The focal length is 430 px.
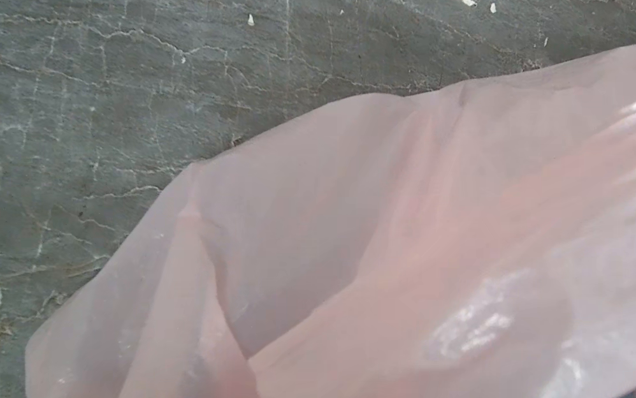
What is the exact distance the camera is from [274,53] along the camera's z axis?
185 millimetres

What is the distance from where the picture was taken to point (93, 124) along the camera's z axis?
6.45 inches

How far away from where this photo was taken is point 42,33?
0.167m

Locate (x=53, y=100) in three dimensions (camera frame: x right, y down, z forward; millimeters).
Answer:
(-93, -32, 163)

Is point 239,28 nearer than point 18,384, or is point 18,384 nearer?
point 18,384

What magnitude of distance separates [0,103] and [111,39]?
0.042m

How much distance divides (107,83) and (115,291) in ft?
0.235

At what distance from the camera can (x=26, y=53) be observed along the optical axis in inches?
6.48

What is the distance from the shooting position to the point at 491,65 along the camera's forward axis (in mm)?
208

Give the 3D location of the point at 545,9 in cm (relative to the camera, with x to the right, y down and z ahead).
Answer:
(12.4, -9.5, 22.3)

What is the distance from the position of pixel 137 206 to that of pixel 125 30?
0.211 ft

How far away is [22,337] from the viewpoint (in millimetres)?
145

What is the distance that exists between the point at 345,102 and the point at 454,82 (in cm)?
5.7

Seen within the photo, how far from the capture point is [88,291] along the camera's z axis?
0.150 meters

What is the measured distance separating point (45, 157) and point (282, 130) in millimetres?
83

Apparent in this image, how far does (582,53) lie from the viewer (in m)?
0.222

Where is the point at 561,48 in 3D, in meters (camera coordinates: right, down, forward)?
(0.131, -0.075, 0.220)

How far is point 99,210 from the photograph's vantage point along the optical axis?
0.158 metres

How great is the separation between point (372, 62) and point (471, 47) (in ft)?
0.179
